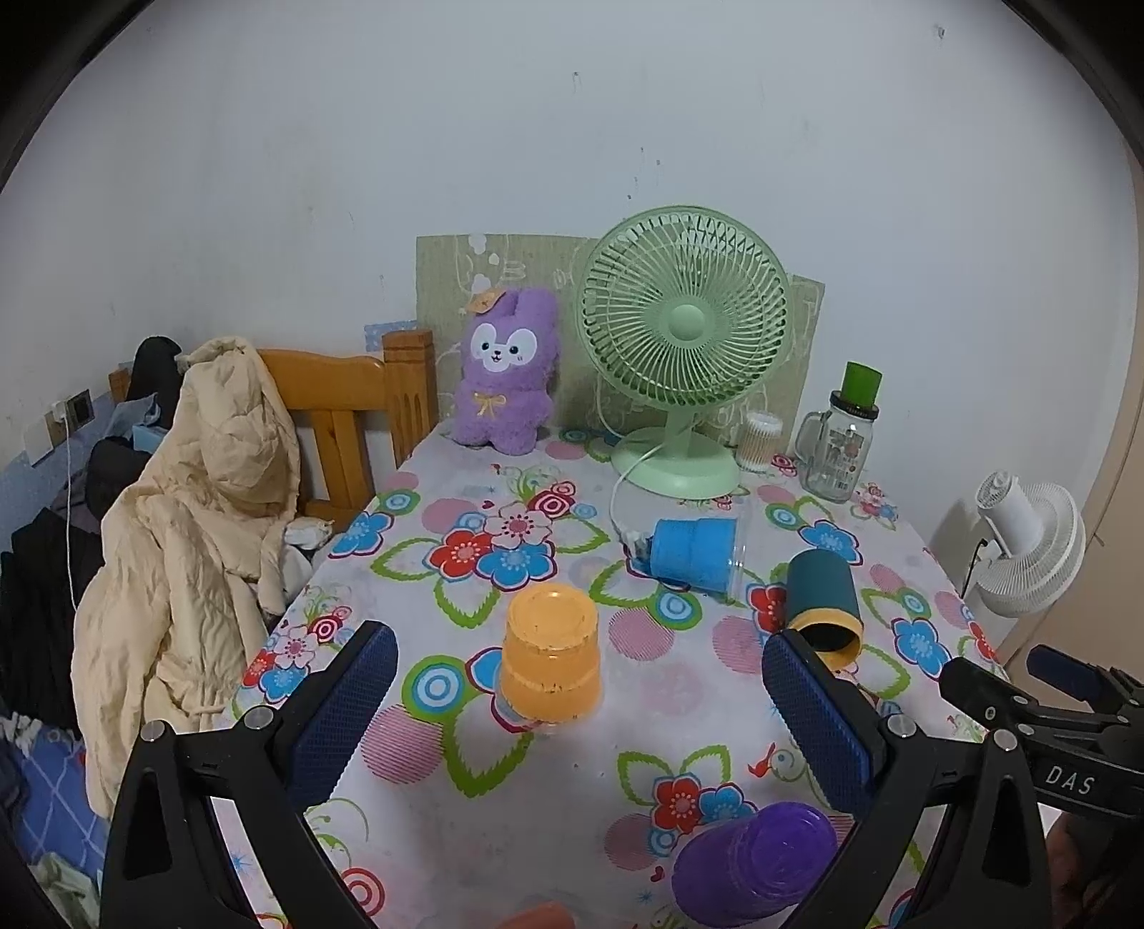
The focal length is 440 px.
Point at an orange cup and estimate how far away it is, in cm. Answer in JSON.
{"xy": [550, 656], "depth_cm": 23.3}
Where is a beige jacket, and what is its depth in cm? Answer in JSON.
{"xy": [208, 479], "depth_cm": 50.4}
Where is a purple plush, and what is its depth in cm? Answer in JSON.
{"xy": [510, 346], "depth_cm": 54.4}
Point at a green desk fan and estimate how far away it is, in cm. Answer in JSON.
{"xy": [681, 308], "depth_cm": 37.3}
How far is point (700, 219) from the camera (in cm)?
33.9
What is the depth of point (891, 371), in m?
0.577
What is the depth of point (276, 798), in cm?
4.4
